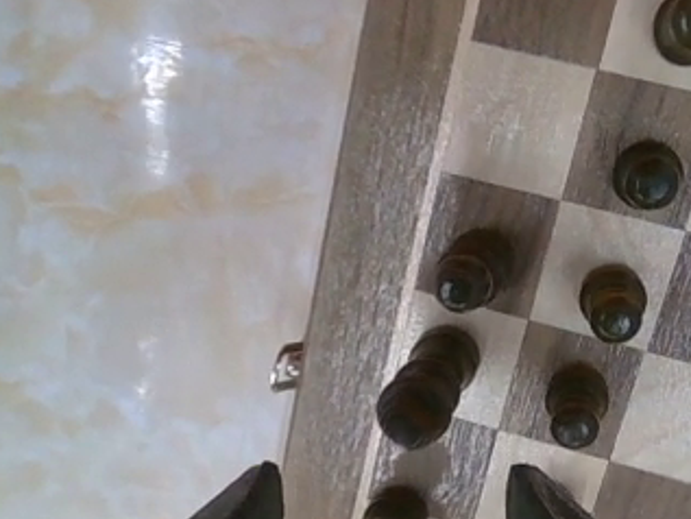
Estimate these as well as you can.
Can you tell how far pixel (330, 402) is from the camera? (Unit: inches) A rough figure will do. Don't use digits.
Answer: Nine inches.
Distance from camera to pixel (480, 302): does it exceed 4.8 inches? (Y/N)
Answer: Y.
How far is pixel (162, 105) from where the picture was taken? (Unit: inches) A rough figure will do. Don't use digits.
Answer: Ten inches.
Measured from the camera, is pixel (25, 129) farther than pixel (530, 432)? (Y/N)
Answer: Y.
